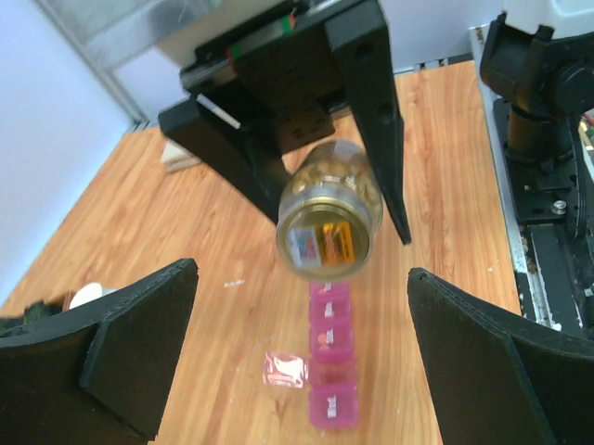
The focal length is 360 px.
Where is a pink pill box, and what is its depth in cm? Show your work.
Position in the image: (332, 403)
Edges: (309, 406), (357, 406)
Size in the image = 357 - 309 = 48 px
True size ≈ 3.9 cm
Depth = focal length × true size / size in the image = 360 × 3.9 / 48 = 29.2 cm
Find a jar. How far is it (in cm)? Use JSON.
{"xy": [330, 212], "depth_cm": 14.0}
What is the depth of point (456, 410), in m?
0.100
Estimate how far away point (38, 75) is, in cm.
66.9
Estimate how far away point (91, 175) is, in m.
0.753
